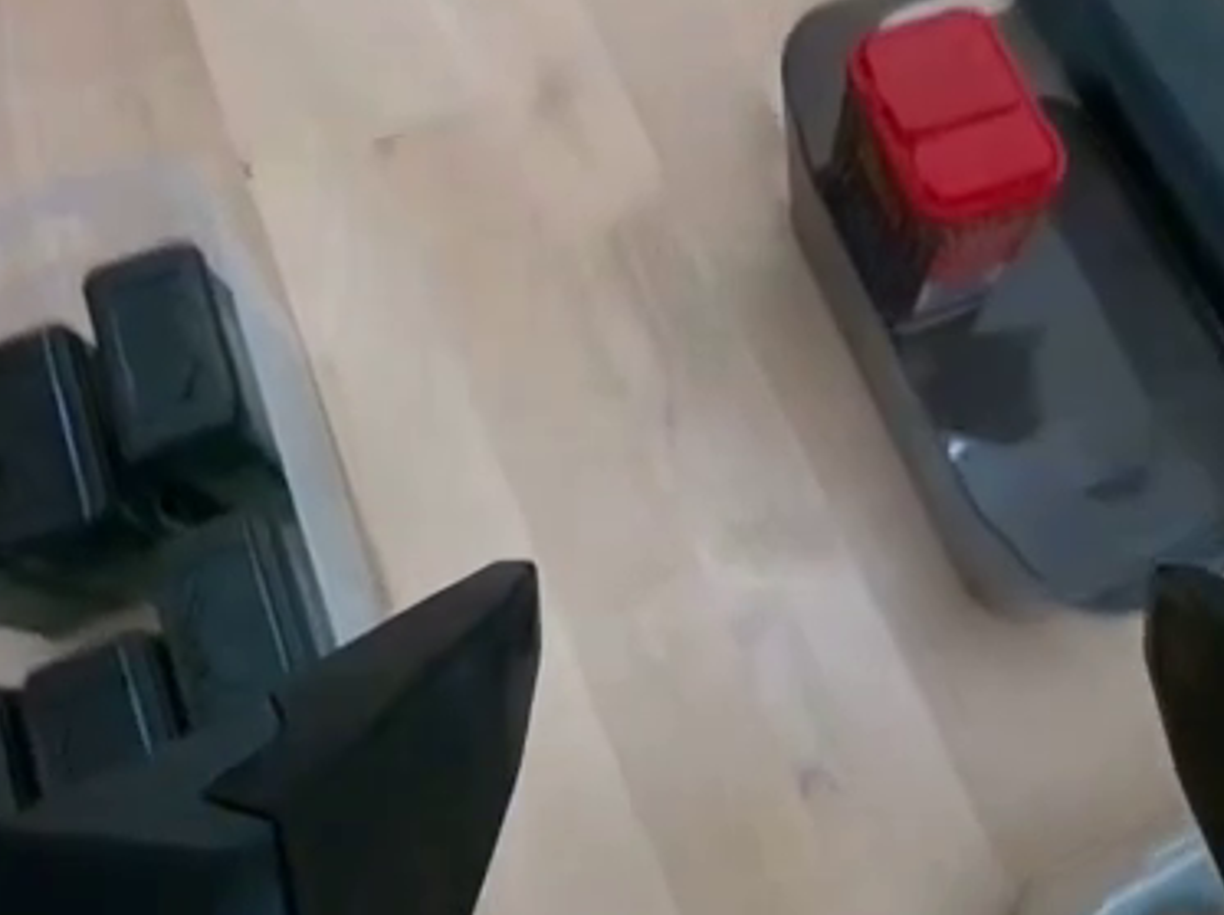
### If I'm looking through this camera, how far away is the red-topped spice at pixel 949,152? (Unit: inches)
approx. 11.7 in

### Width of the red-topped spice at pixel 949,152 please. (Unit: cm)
approx. 5.7 cm

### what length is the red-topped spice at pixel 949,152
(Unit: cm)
approx. 8.5 cm

